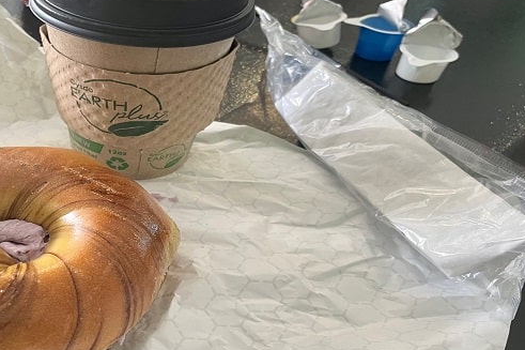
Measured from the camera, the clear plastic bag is 39.7 centimetres away.
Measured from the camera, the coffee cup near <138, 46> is 34.1 centimetres away.
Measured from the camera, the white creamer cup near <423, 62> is 47.6 centimetres away.
